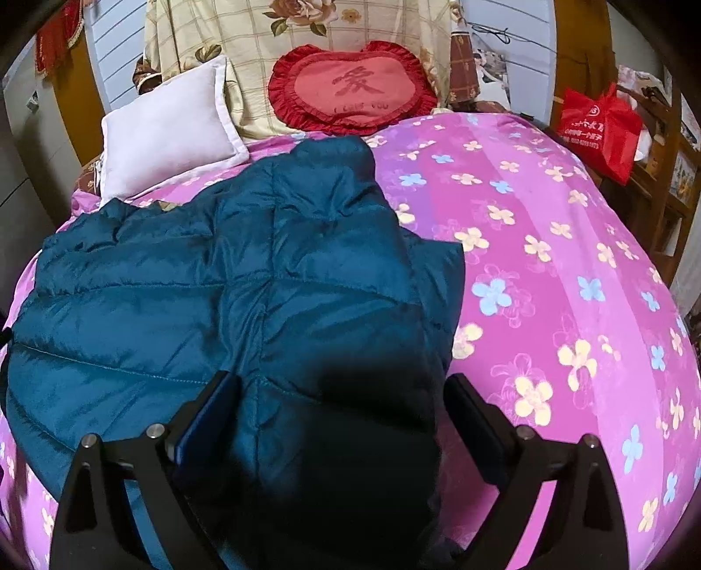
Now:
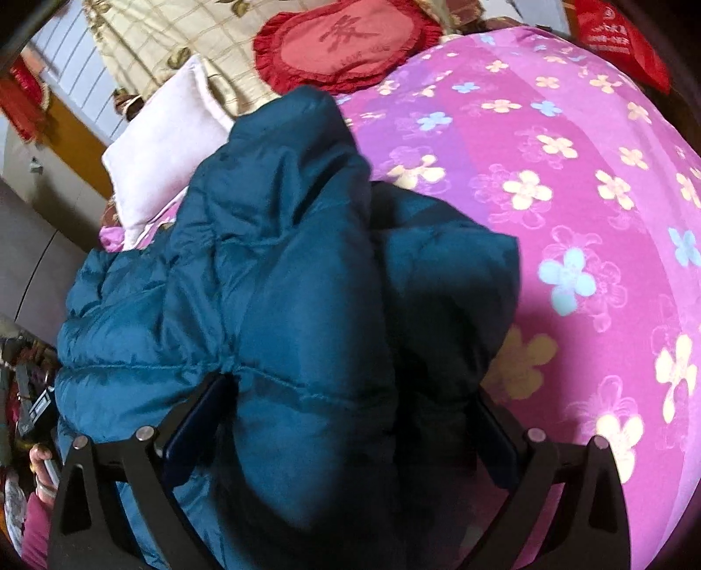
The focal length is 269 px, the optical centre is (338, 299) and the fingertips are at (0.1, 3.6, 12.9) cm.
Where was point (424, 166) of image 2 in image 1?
[400, 211]
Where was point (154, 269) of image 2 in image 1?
[195, 221]
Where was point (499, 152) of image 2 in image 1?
[456, 212]
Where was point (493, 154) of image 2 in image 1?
[452, 212]
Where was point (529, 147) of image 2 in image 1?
[479, 212]
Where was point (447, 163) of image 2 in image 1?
[417, 212]
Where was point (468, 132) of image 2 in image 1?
[436, 194]
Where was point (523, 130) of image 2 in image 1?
[478, 200]
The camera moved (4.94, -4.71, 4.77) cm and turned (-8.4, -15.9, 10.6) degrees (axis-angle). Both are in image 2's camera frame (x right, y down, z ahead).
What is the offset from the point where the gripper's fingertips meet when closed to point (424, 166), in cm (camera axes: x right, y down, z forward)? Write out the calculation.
Same point in image 1: (400, 211)
Lens distortion: too large to triangulate
Depth by eye ≈ 19.0 cm
Right of the camera ≈ 6.9 cm
Down from the camera ≈ -10.7 cm
From the fingertips = (right, down, depth) - fingertips = (6.9, -10.7, 19.0) - (0.1, 3.6, 12.9) = (6.8, -14.3, 6.1) cm
Between the fingers? no
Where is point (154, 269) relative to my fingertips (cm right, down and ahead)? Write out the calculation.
Same point in image 1: (195, 221)
Lens distortion: too large to triangulate
Depth by eye ≈ 13.6 cm
Right of the camera ≈ -11.3 cm
Down from the camera ≈ -1.8 cm
From the fingertips = (right, down, depth) - fingertips = (-11.3, -1.8, 13.6) - (0.1, 3.6, 12.9) = (-11.4, -5.4, 0.7) cm
Between the fingers? no
